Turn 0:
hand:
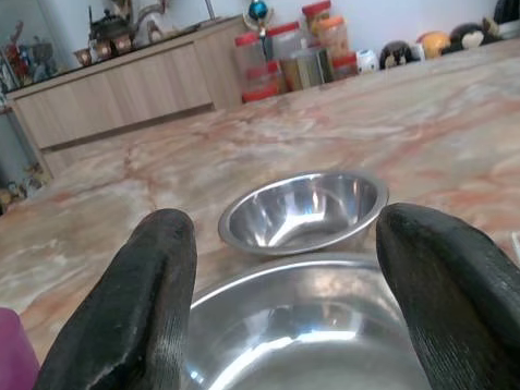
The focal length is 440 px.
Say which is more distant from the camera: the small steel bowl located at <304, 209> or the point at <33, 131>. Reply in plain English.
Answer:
Farther: the point at <33, 131>
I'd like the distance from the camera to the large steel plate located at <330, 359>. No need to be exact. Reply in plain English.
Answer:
It's roughly 0.24 m from the lens.
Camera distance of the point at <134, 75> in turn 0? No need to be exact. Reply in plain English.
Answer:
Around 1.10 m.
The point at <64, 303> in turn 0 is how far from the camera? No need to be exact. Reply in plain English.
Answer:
Roughly 0.38 m.
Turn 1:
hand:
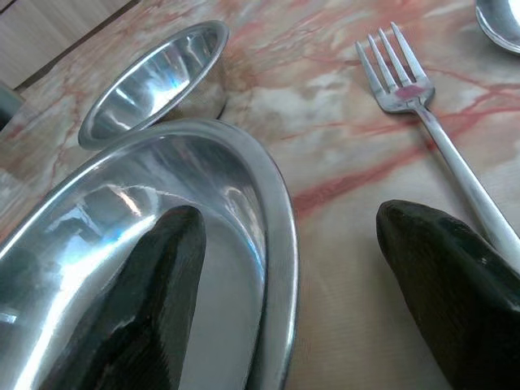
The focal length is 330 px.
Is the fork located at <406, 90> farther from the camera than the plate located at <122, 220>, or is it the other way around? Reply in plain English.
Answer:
The plate, by depth.
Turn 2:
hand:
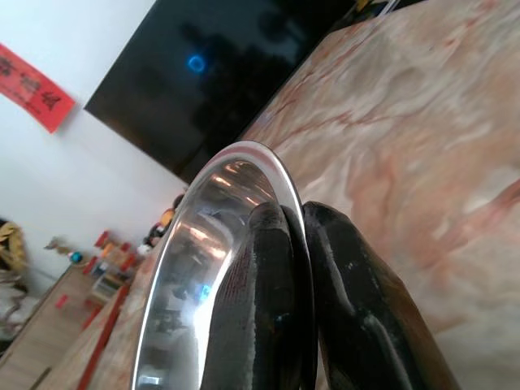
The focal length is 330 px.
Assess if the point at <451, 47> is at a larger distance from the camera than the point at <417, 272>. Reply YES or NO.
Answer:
YES
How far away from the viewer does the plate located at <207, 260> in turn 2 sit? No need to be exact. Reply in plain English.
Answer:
0.21 m.
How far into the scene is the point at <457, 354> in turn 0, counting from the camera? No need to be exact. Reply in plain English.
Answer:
Roughly 0.07 m from the viewpoint.
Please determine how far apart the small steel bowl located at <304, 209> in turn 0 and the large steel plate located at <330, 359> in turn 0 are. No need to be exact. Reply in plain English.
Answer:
They're about 0.15 m apart.
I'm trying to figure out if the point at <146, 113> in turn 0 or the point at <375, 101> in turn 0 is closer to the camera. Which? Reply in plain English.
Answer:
Going with the point at <375, 101> in turn 0.
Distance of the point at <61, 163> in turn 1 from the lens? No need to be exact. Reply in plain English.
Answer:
About 0.33 m.
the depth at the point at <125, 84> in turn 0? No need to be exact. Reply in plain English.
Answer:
That's 1.11 m.
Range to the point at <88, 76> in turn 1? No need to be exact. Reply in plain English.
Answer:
The camera is 0.52 m from the point at <88, 76> in turn 1.
